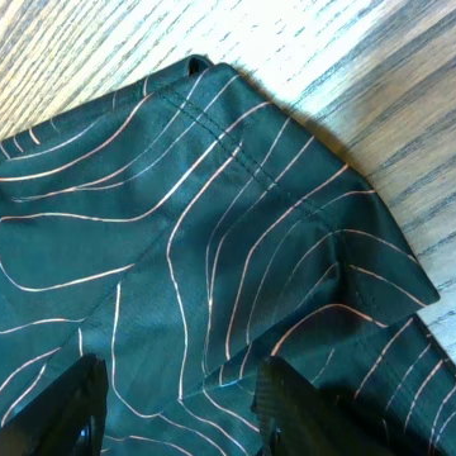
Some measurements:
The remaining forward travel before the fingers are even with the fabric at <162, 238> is 6 cm.
